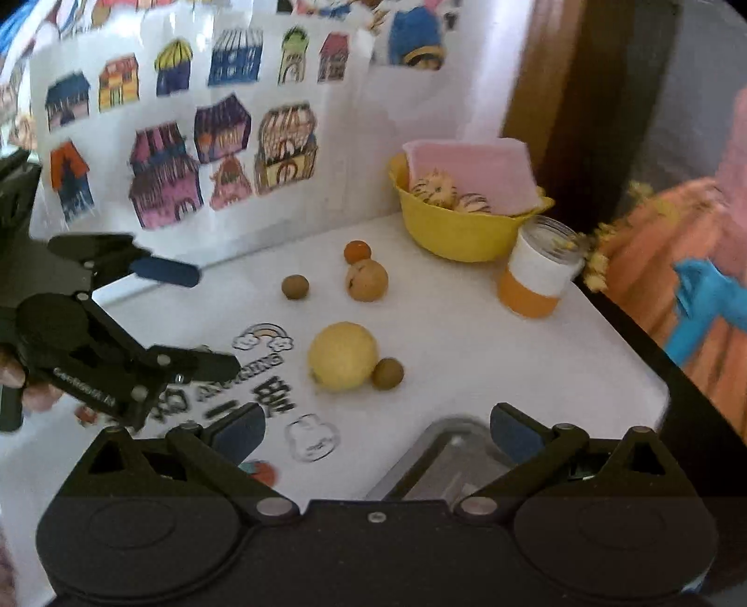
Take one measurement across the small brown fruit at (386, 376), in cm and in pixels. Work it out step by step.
True size ≈ 3.1 cm
Endpoints: (377, 389), (398, 360)
Size in pixels = √((398 − 377)² + (389 − 360)²) = 36 px
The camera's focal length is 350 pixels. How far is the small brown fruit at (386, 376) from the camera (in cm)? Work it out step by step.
Distance from the camera = focal length × true size ÷ size in pixels = 350 × 3.1 ÷ 36 = 30.1 cm
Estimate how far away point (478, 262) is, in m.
0.43
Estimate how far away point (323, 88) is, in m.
0.32
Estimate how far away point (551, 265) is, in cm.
33.6
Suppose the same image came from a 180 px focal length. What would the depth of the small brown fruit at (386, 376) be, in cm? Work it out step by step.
Distance from the camera = focal length × true size ÷ size in pixels = 180 × 3.1 ÷ 36 = 15.5 cm
